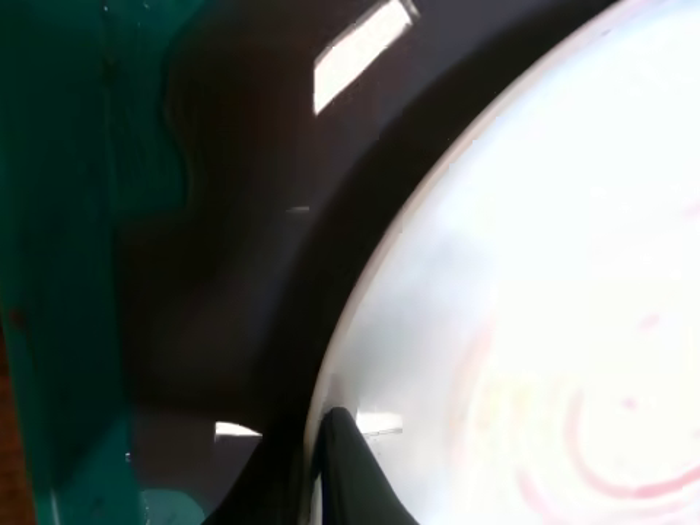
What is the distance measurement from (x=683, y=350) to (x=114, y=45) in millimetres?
130

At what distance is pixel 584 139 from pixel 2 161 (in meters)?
0.099

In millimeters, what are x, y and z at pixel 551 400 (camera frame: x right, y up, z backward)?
(45, -31, -109)

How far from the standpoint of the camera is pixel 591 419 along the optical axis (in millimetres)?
113

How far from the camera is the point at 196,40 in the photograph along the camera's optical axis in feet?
0.242

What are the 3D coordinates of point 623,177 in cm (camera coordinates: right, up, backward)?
(5.2, 1.6, -9.5)

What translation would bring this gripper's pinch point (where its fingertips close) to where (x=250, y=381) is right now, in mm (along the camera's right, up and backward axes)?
(-12, 10, 1)

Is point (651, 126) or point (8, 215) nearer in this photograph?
point (8, 215)

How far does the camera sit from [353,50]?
0.261ft

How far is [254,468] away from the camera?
0.067m

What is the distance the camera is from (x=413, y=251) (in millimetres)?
90

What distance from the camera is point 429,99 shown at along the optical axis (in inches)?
3.33

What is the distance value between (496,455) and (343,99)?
8.5 cm

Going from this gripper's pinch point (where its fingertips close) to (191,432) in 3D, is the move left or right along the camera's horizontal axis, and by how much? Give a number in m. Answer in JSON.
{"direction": "left", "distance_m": 0.024}

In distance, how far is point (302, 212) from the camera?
86 millimetres

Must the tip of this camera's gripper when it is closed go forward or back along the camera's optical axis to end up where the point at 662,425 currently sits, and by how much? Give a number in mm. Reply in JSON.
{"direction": "forward", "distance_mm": 23}

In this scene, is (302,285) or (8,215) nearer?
(8,215)

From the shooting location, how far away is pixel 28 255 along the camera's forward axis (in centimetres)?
7.0

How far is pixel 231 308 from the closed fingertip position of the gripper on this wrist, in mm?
29

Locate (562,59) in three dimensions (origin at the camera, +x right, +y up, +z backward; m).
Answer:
(0.038, 0.036, -0.087)

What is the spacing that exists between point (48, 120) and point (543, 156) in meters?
0.085

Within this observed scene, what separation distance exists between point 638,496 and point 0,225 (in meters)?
0.152

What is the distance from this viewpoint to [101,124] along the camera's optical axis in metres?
0.073

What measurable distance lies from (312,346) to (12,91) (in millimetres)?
67
